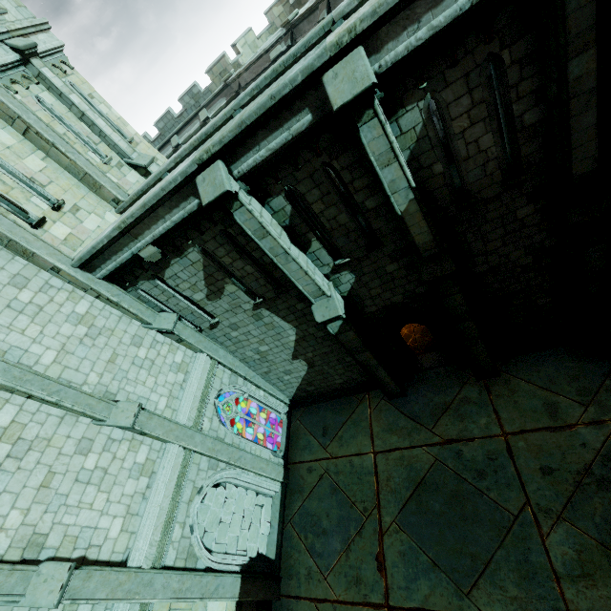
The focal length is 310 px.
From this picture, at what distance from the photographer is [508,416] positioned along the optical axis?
945 centimetres

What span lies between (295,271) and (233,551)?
9.61 metres

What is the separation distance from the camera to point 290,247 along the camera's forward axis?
779 centimetres

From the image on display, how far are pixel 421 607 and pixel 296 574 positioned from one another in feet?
13.7

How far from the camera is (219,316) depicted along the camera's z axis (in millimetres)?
10617

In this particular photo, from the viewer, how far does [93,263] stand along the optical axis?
8734 millimetres

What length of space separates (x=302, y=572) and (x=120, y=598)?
584 cm

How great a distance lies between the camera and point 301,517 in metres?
11.3

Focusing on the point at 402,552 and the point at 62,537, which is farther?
the point at 402,552

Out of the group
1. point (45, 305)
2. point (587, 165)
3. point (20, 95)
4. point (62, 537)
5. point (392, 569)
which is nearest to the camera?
point (587, 165)

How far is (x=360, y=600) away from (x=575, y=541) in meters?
5.92

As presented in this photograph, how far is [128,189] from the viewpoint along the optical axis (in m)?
11.9

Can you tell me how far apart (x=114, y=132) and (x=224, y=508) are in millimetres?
14564

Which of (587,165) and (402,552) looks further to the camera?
(402,552)

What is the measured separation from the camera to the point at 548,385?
9320 millimetres

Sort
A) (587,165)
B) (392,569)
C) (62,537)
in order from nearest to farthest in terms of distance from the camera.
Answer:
(587,165) < (62,537) < (392,569)

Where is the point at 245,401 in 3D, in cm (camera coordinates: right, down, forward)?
(-254, 409, 1301)

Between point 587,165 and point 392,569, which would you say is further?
point 392,569

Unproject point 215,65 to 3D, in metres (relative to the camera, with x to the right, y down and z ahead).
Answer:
(-7.46, -19.84, 25.25)

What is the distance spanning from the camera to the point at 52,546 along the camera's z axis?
6.57 metres

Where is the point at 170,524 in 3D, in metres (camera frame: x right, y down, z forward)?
(-3.66, 5.94, 8.28)

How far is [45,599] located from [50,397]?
12.6 ft

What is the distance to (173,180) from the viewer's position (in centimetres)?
657
